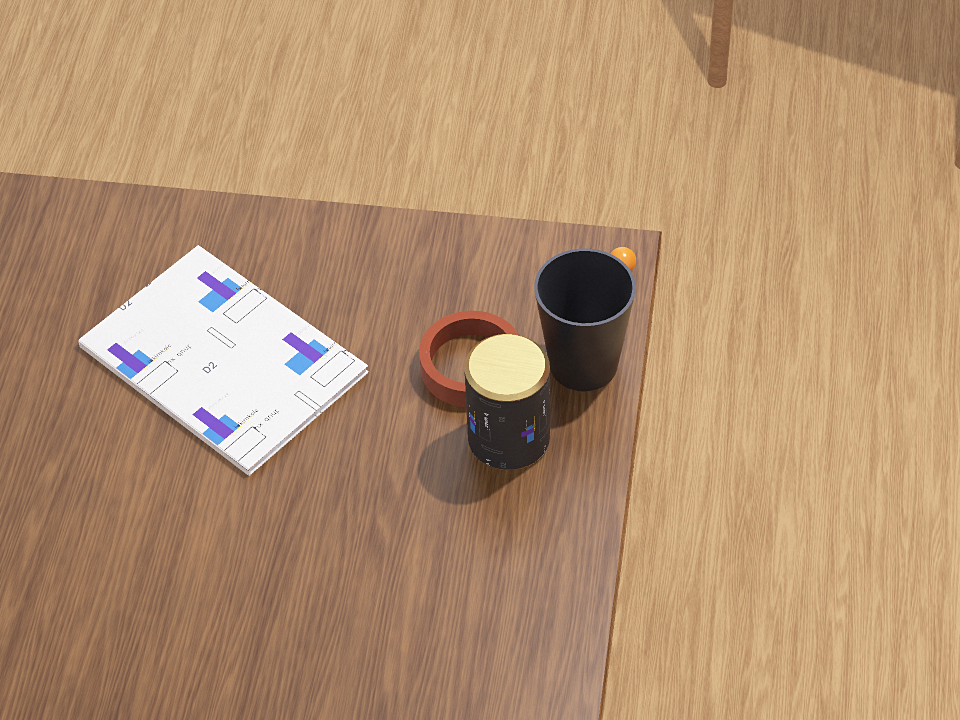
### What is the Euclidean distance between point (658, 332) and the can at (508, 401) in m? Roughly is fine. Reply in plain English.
approx 1.1 meters

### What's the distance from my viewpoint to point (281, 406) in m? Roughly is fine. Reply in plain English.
Estimated at 2.0 meters.

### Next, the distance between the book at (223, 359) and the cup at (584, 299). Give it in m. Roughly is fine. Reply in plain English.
Approximately 0.3 meters.

